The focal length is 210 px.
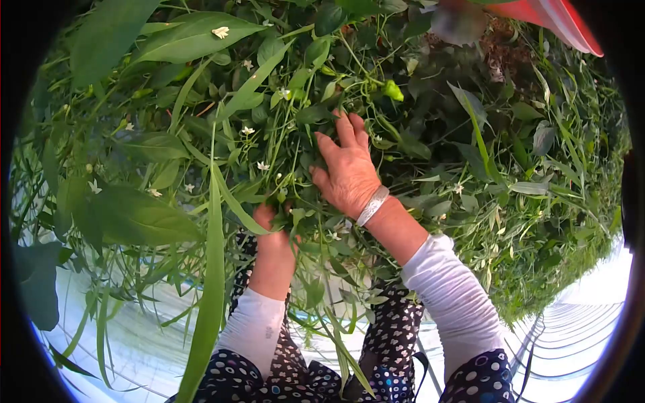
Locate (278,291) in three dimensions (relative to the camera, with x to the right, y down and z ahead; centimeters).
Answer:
(-7.0, 13.5, 28.9)

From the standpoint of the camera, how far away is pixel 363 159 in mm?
251

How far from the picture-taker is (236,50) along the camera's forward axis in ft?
0.838

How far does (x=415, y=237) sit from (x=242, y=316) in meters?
0.267

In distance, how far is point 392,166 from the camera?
374 mm

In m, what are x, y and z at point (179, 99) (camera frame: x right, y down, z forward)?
(-0.166, -0.119, 0.173)

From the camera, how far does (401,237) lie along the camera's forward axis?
8.89 inches

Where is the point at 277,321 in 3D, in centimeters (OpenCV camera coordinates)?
(-7.1, 18.3, 27.6)

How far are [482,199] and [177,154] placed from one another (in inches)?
17.74

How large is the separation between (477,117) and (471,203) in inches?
5.39

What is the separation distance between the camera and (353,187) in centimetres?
24.4

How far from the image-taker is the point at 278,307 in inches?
10.87

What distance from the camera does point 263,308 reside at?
264 mm

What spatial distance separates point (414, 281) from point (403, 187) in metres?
0.192

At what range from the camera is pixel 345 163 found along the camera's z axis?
0.245m

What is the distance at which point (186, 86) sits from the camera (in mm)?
168

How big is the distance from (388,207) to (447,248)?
0.094 meters
